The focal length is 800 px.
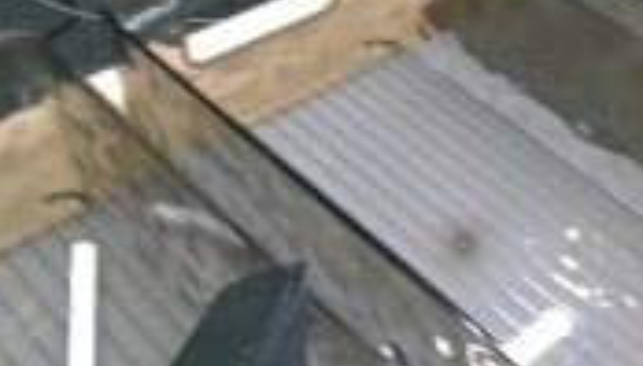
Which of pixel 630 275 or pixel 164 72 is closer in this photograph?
pixel 164 72

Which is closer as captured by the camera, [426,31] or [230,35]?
[230,35]

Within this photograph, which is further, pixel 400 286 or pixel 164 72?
pixel 164 72

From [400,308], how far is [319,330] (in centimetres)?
2.6

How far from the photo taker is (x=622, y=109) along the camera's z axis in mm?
335

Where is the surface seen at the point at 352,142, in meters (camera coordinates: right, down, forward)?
(0.015, -0.018, 0.369)

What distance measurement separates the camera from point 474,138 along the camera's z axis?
372mm

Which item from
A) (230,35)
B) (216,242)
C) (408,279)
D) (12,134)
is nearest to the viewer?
(408,279)

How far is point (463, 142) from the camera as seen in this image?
1.217 feet

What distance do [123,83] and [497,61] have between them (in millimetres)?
172

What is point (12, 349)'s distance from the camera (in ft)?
0.941

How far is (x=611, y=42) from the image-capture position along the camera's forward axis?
1.062ft

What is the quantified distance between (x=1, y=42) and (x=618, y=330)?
24.2 cm

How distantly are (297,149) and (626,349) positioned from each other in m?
0.166

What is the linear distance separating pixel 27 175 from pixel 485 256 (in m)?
0.179

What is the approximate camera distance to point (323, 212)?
0.788 feet

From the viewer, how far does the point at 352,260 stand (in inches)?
9.45

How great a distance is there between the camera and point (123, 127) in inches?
10.26

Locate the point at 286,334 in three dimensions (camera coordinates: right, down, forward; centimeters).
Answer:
(-0.4, 1.7, 8.7)

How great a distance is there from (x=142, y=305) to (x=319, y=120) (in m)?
0.125

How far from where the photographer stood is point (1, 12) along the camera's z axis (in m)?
1.600

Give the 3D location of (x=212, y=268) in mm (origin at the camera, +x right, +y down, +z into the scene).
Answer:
(-34, 28, 262)

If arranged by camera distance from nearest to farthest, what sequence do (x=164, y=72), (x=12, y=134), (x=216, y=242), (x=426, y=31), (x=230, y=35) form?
1. (x=216, y=242)
2. (x=164, y=72)
3. (x=12, y=134)
4. (x=230, y=35)
5. (x=426, y=31)
